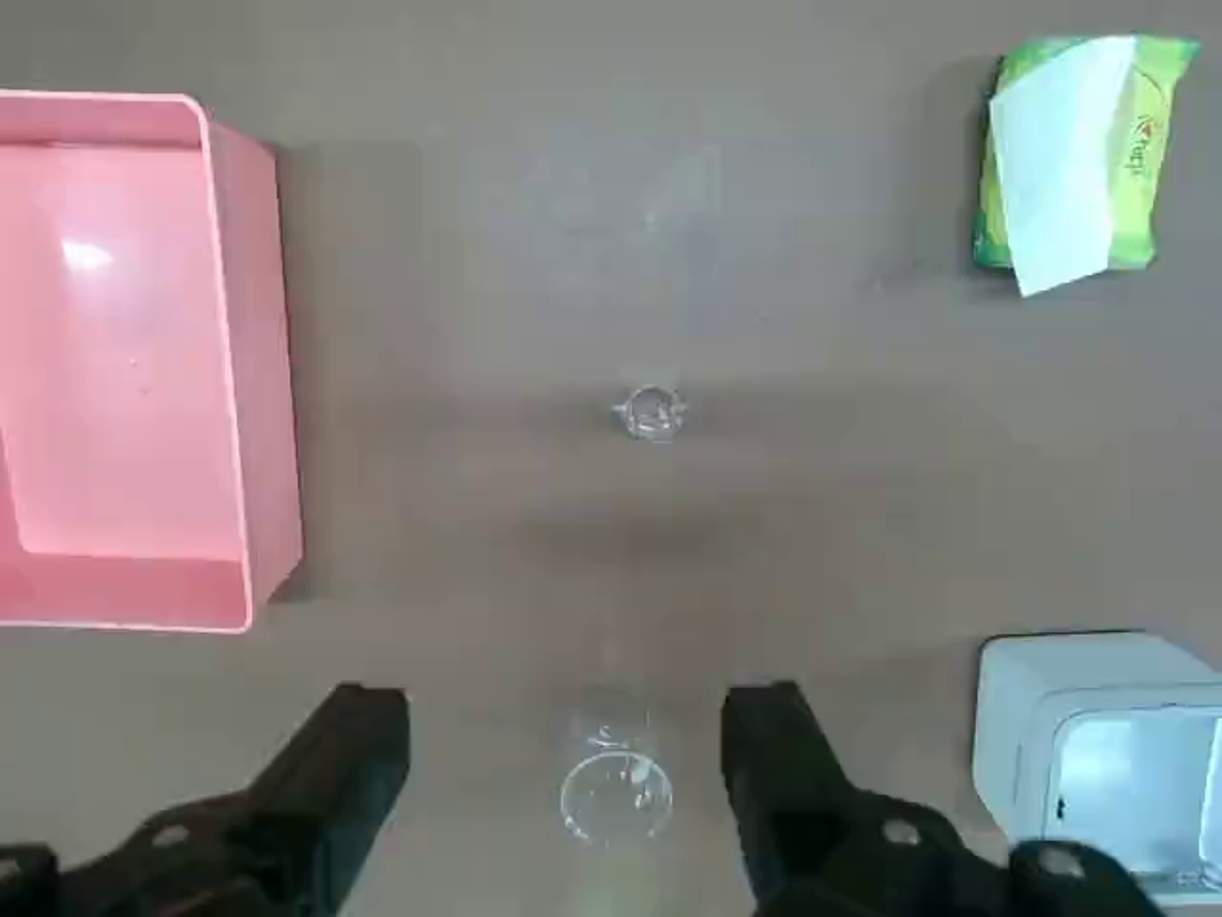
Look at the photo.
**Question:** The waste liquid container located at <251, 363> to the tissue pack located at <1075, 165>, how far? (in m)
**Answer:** 0.52 metres

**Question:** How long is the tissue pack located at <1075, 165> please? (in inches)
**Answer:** 6 inches

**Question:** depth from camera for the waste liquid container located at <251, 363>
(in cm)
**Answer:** 46 centimetres

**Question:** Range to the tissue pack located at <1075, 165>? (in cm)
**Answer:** 43 centimetres

